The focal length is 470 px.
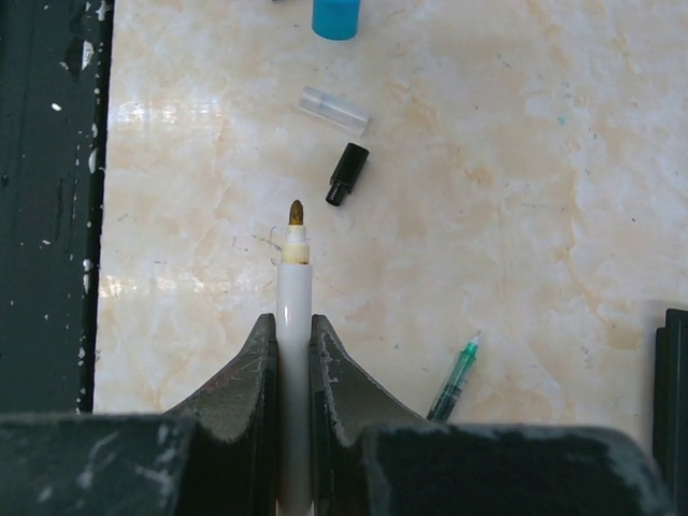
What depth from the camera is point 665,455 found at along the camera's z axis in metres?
0.226

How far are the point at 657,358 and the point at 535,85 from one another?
16.2cm

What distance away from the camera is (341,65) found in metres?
0.270

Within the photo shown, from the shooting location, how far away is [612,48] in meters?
0.285

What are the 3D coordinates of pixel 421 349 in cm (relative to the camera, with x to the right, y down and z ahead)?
(4.0, 4.8, 24.5)

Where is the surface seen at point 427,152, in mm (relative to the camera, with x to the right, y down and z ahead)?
(46, -59, 265)

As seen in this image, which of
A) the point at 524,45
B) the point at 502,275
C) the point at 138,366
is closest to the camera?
the point at 138,366

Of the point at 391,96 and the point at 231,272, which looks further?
the point at 391,96

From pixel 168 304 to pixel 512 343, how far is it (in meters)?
0.182

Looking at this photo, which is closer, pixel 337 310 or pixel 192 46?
pixel 337 310

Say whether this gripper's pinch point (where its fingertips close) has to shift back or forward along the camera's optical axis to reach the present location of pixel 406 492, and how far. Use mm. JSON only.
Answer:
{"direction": "back", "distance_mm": 117}

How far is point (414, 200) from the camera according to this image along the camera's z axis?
25.9 cm

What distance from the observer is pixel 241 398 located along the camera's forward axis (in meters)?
0.081

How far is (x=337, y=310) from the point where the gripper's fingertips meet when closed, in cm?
9.8

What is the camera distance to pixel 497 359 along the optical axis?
0.247 m

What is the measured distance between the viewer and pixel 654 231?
0.874ft

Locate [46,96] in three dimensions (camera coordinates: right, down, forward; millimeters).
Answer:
(-169, -92, 251)

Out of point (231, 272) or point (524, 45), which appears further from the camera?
point (524, 45)

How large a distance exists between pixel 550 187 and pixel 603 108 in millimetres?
60

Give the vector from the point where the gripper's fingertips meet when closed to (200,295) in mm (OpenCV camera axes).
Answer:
(-61, -2, 92)

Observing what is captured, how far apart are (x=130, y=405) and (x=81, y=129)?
0.154 metres

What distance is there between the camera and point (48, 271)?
23.4cm

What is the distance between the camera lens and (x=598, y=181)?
0.269 m

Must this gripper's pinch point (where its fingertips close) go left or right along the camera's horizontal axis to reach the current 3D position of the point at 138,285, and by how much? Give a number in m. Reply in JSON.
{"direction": "left", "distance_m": 0.095}

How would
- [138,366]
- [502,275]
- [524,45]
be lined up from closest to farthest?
[138,366] → [502,275] → [524,45]

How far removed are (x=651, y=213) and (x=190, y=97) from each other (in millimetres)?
267

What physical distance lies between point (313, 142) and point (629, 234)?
0.181 meters
